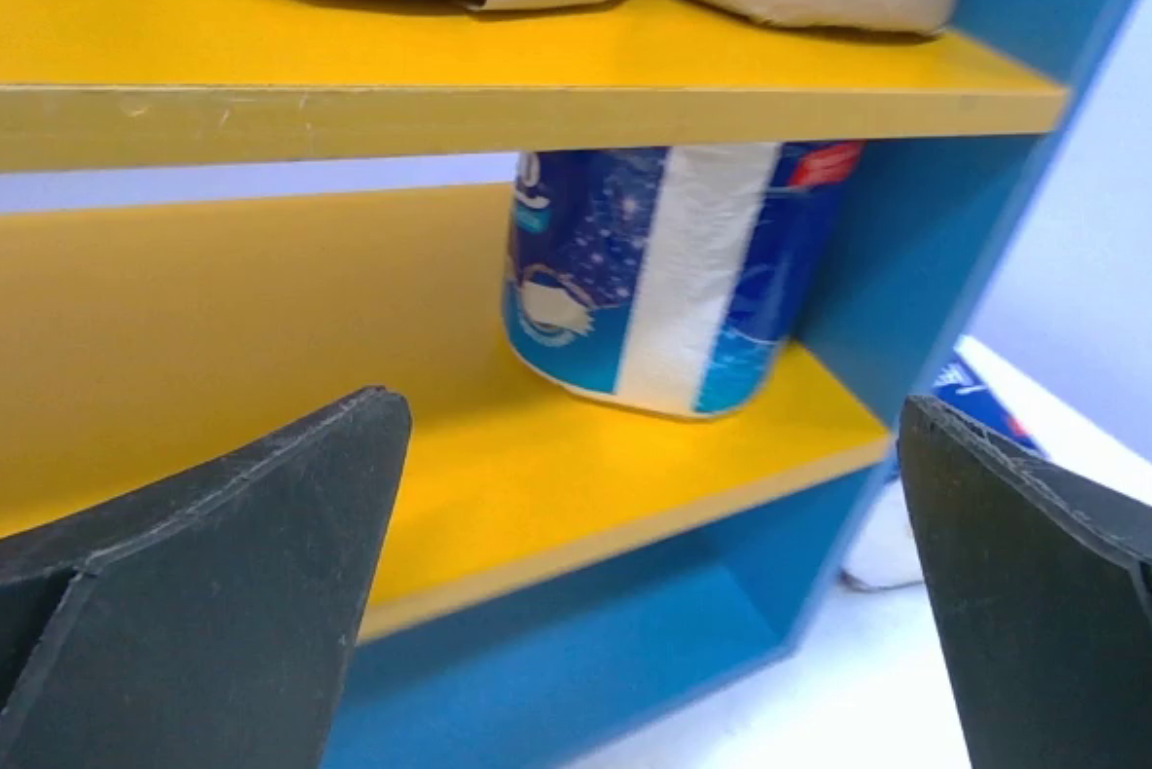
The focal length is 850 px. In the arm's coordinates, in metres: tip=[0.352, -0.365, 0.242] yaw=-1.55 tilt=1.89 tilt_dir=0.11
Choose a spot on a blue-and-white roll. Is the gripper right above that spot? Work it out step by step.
Blue-and-white roll: pixel (674, 273)
Where the gripper would land: (559, 701)
Offset right in the image ≈ 0.010 m
Offset up in the image ≈ 0.099 m
Image right, in the arm's axes = (cos(yaw), sin(yaw)) = (cos(-1.55), sin(-1.55)) = (0.021, -1.000)
Image up, in the arm's axes = (-sin(yaw), cos(yaw)) = (1.000, 0.021)
Move = offset right × image right + offset up × image up = 0.010 × (0.021, -1.000) + 0.099 × (1.000, 0.021) = (0.099, -0.008) m
Goal = tip + move = (0.352, -0.365) + (0.099, -0.008) = (0.451, -0.373) m
Distance to move = √(0.099² + (-0.008)²) = 0.099 m
Lined up (within 0.02 m)? 0.099 ≥ 0.02, so no
